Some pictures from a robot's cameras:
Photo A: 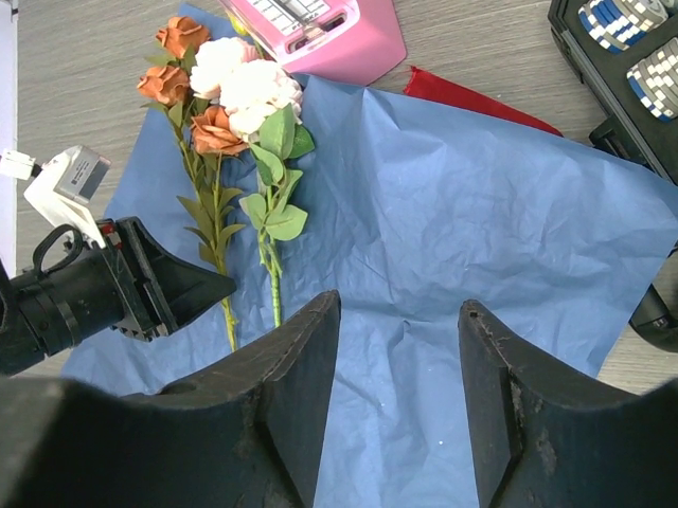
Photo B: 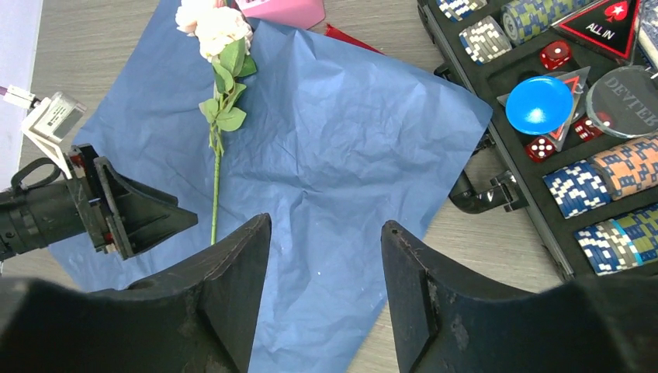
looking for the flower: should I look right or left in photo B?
left
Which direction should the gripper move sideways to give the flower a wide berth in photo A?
right
